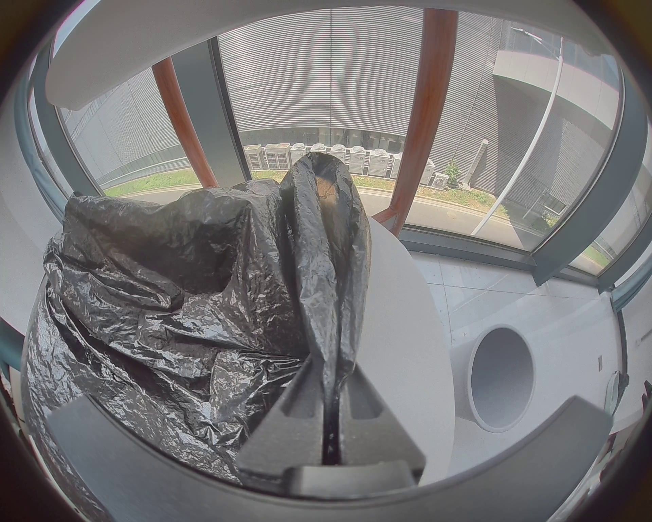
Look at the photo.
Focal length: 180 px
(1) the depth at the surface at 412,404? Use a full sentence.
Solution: Judging by eye, the surface at 412,404 is 7.6 centimeters from the camera.
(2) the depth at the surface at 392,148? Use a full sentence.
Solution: Judging by eye, the surface at 392,148 is 44.8 centimeters from the camera.
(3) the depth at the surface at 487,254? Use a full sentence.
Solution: Judging by eye, the surface at 487,254 is 60.1 centimeters from the camera.
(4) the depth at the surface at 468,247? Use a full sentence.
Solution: Judging by eye, the surface at 468,247 is 61.8 centimeters from the camera.
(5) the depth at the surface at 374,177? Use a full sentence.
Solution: Judging by eye, the surface at 374,177 is 53.9 centimeters from the camera.
